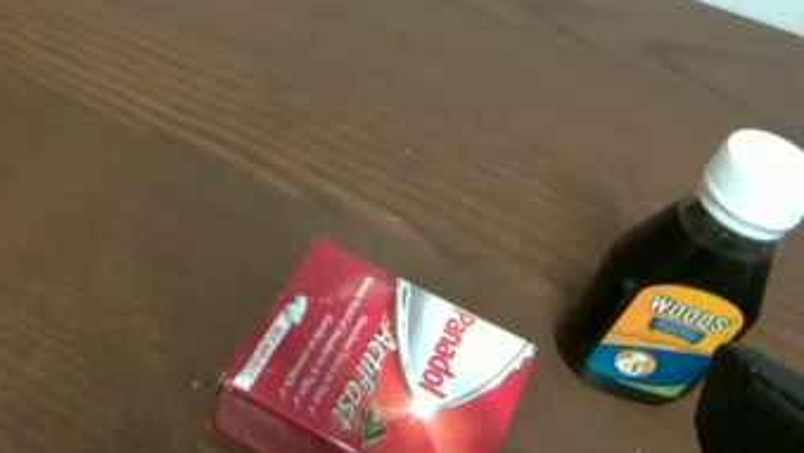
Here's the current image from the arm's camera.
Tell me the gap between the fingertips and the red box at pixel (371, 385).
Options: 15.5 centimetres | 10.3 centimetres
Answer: 15.5 centimetres
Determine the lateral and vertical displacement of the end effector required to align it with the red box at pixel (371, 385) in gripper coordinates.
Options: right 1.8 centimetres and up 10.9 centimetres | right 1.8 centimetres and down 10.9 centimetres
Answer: right 1.8 centimetres and down 10.9 centimetres
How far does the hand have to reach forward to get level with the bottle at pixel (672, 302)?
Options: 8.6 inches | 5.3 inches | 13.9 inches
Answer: 5.3 inches
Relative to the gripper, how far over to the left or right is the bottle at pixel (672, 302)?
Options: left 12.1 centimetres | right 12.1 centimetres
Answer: right 12.1 centimetres
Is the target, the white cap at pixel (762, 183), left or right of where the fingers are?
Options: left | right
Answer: right
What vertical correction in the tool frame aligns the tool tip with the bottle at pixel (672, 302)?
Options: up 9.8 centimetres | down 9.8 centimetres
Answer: down 9.8 centimetres
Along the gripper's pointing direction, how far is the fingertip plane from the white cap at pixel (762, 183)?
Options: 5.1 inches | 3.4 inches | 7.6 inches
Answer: 5.1 inches
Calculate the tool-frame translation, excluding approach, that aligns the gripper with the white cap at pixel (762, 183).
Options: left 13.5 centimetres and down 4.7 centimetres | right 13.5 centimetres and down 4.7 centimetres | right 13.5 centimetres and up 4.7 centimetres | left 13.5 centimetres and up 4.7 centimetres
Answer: right 13.5 centimetres and down 4.7 centimetres
